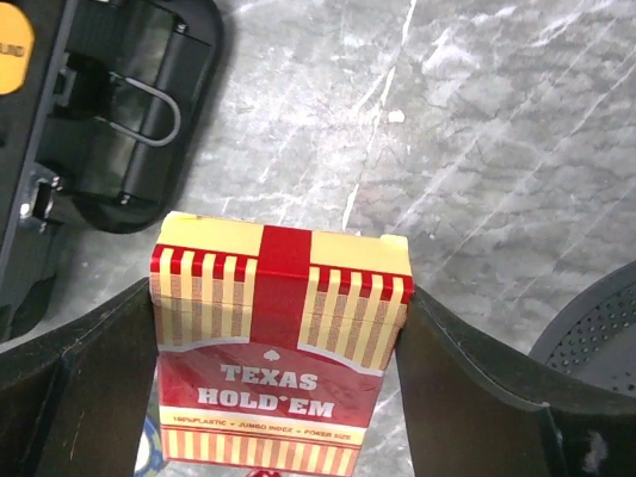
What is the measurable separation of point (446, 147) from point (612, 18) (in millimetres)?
85

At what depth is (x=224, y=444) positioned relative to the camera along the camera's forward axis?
0.17 meters

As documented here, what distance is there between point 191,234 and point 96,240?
208 mm

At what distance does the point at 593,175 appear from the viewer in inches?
9.05

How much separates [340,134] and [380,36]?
0.164 feet

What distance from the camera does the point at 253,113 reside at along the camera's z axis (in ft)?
0.89

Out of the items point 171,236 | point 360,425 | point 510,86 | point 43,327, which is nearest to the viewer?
point 171,236

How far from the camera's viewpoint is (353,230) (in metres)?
0.27

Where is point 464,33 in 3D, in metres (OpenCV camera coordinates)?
(0.067, -0.094, 0.237)

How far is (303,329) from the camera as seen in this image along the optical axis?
0.446ft

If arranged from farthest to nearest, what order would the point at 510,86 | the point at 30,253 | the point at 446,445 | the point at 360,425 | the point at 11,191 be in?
the point at 30,253, the point at 11,191, the point at 510,86, the point at 360,425, the point at 446,445

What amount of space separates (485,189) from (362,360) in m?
0.13

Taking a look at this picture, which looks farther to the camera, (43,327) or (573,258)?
(43,327)

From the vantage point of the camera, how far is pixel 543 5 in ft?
0.74

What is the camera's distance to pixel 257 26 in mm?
265

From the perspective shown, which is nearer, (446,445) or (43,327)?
(446,445)

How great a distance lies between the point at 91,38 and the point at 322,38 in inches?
4.59

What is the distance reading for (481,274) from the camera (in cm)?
24.9

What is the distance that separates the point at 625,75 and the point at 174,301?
0.682ft

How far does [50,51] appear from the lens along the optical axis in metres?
0.24

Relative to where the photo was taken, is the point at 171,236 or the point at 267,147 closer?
the point at 171,236

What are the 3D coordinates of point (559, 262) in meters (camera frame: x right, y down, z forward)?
(0.109, 0.011, 0.239)

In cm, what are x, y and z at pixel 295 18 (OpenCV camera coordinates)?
(-1.2, -11.2, 25.9)
